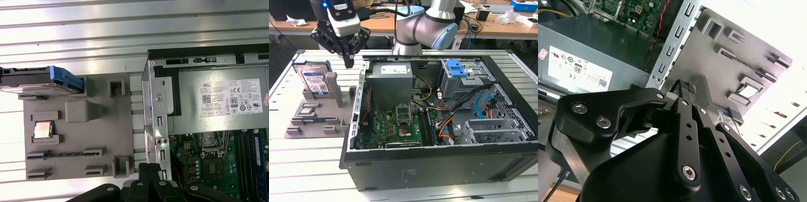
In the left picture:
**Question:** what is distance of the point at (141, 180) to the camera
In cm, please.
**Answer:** 11.8 centimeters

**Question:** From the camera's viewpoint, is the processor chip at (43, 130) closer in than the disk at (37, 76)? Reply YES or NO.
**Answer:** NO

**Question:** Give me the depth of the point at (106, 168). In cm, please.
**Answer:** 36.5 centimeters

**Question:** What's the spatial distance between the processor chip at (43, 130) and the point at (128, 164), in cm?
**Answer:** 18.1 centimeters

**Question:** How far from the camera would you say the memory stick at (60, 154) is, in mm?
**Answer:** 355 millimeters

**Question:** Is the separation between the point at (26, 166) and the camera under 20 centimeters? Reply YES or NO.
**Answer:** NO

